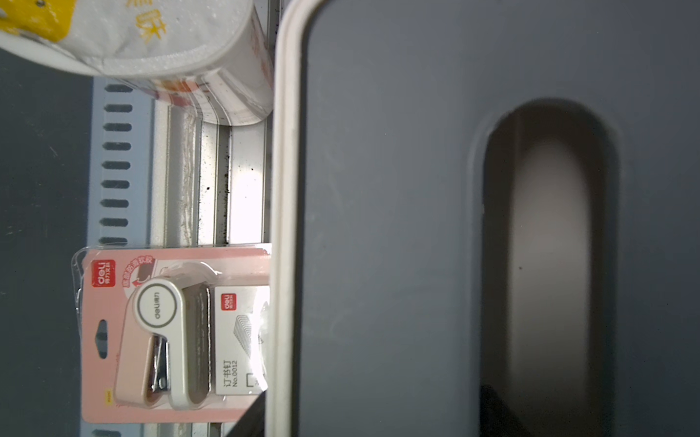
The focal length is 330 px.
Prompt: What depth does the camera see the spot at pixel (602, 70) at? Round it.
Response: 7 centimeters or so.

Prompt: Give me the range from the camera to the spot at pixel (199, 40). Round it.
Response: The spot at pixel (199, 40) sits about 10 centimeters away.

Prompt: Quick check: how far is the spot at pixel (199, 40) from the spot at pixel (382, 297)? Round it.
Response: Around 9 centimeters.

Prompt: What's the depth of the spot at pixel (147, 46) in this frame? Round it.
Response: Somewhere near 10 centimeters.

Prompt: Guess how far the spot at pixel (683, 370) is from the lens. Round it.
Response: Roughly 7 centimeters from the viewpoint.

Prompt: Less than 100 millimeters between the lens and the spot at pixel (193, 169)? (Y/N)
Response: N.

